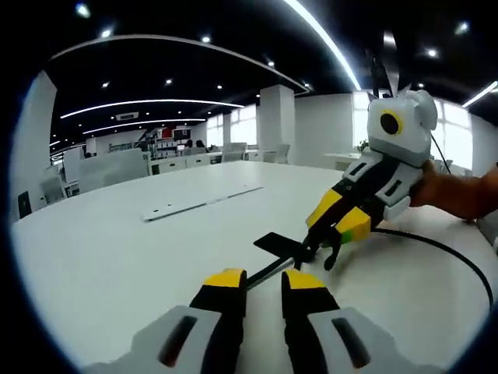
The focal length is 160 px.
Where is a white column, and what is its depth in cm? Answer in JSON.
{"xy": [277, 112], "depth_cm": 389.1}
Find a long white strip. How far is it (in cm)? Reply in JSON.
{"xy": [182, 120], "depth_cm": 555.5}
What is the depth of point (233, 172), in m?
0.627
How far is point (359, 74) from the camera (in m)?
2.474
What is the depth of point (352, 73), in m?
2.333
